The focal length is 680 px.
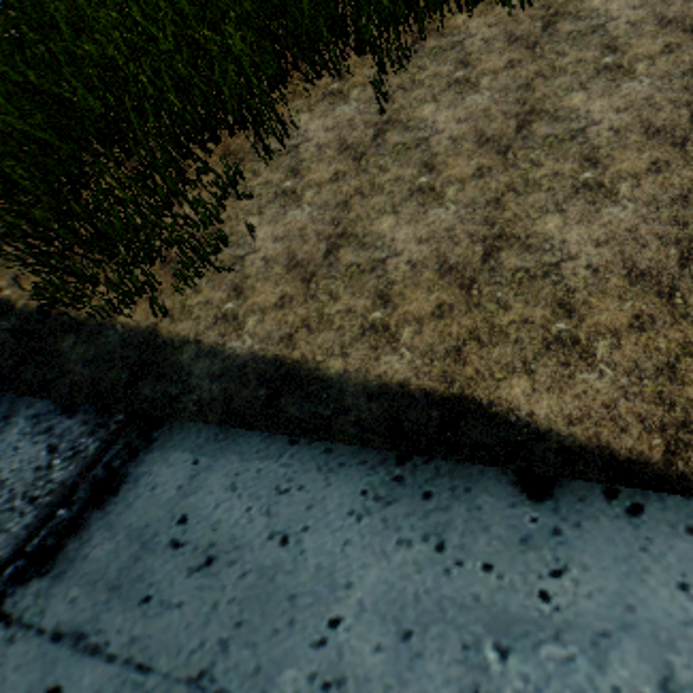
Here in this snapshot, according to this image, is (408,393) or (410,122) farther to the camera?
(410,122)

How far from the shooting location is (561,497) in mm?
2804

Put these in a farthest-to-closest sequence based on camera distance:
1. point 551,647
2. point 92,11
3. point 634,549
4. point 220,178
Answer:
point 92,11 → point 220,178 → point 634,549 → point 551,647

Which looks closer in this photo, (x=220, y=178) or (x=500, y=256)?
(x=500, y=256)

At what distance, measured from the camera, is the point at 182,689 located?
8.84 feet

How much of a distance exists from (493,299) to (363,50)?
8.67 feet

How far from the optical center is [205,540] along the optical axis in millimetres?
3195

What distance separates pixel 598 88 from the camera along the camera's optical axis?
13.0ft

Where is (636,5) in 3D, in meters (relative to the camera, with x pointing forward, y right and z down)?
(4.22, 1.94, -2.29)

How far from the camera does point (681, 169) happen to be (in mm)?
3421

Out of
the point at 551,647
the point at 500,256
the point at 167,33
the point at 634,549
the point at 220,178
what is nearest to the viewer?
the point at 551,647

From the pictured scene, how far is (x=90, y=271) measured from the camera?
4934 mm

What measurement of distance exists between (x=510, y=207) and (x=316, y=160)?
152 cm

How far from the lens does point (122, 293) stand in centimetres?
448

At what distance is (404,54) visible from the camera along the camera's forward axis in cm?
471

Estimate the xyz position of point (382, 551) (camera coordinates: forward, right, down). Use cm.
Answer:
(288, 16, 82)

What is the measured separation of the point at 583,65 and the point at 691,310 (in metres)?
1.98

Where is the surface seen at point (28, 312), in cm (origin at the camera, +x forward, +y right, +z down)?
(495, -218, -27)

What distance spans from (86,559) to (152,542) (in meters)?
0.31

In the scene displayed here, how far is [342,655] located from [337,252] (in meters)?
2.25

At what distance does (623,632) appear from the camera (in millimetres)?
2348

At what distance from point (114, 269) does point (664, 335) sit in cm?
335
